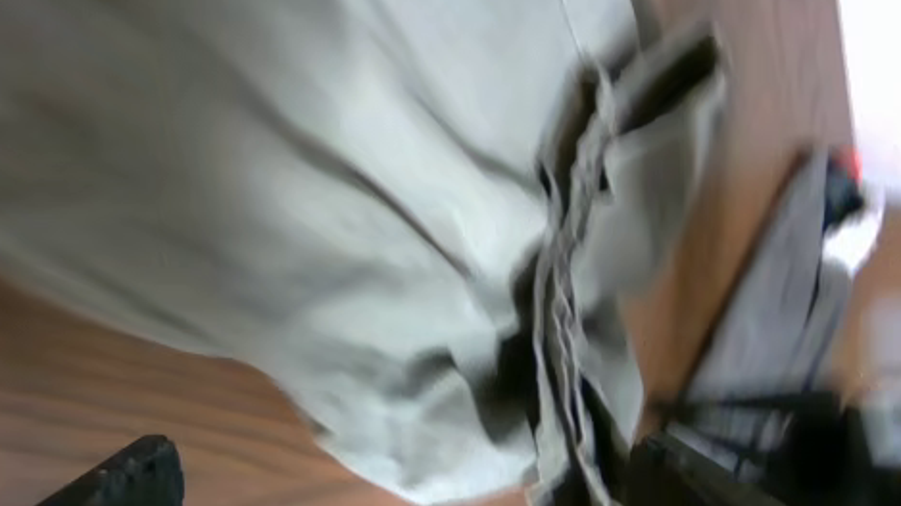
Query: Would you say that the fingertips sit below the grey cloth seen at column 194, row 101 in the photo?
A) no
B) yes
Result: B)
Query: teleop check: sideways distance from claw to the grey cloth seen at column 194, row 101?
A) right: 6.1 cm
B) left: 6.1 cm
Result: B)
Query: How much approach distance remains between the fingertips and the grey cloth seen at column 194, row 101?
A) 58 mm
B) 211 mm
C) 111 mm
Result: C)
